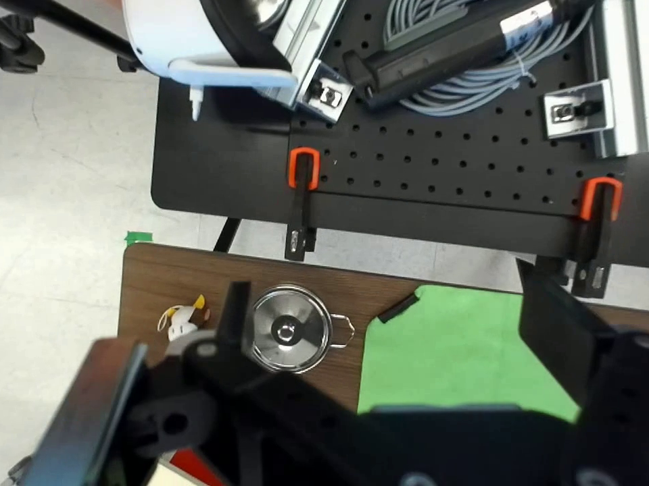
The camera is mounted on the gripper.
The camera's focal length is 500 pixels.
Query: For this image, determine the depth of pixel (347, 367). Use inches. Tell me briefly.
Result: In this image, the depth of pixel (347, 367) is roughly 22.4 in.
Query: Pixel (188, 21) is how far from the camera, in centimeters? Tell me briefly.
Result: The distance between the lens and pixel (188, 21) is 33.9 cm.
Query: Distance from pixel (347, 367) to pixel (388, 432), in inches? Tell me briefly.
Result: Pixel (388, 432) and pixel (347, 367) are 19.8 in apart.
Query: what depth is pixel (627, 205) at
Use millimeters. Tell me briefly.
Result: The camera is separated from pixel (627, 205) by 463 mm.
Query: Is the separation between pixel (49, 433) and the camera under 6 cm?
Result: No.
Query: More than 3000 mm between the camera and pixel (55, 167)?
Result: No.
